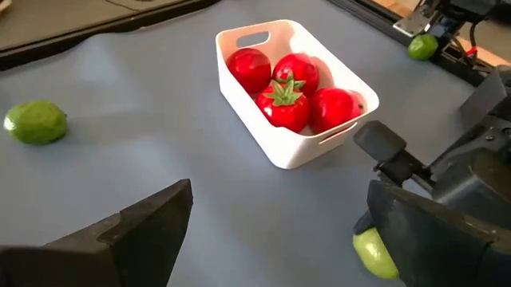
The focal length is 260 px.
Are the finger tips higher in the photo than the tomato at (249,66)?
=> no
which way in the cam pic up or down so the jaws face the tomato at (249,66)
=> up
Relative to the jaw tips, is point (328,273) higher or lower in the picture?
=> lower
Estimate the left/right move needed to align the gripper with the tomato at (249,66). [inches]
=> left 0.9 inches
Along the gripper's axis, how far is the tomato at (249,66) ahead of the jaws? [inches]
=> around 10.2 inches
